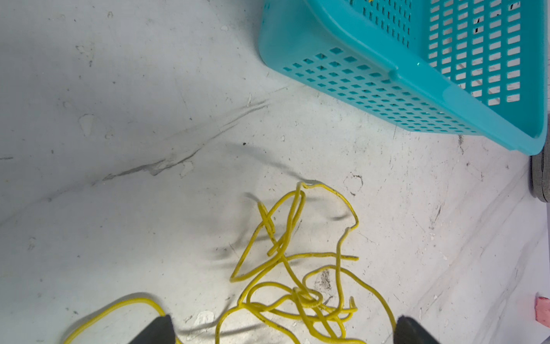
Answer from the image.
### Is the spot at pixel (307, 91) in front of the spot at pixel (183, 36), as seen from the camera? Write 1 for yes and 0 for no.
0

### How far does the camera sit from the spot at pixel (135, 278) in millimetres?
152 mm

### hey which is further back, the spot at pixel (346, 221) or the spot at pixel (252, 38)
the spot at pixel (346, 221)

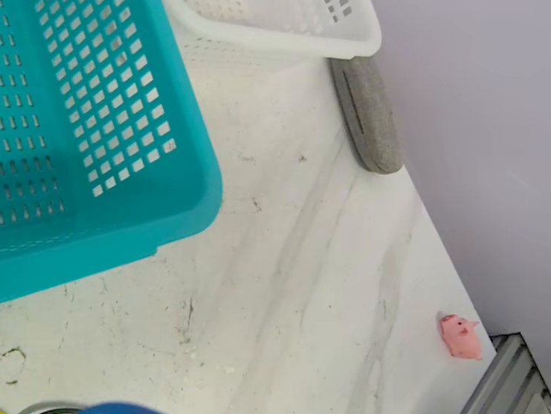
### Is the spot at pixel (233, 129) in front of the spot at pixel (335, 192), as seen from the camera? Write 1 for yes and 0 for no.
1

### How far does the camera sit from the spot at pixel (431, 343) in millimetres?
610 mm

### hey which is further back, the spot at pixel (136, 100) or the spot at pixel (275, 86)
the spot at pixel (275, 86)

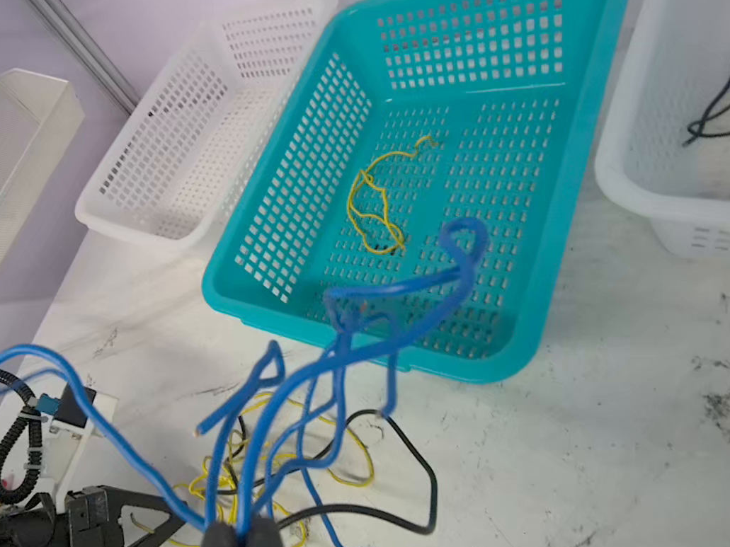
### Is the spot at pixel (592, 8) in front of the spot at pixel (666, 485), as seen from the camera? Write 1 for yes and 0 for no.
0

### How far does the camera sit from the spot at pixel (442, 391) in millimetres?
404 mm

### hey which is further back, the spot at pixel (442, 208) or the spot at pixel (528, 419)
the spot at pixel (442, 208)

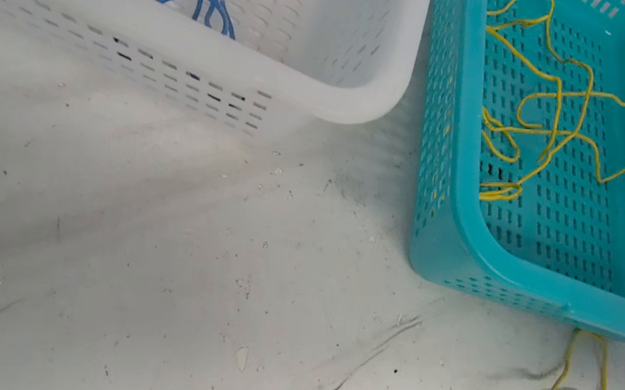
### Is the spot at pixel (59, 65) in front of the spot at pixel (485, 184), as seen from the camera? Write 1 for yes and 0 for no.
1

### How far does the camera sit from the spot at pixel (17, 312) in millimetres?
229 mm

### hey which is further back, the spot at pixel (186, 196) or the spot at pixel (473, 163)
the spot at pixel (186, 196)

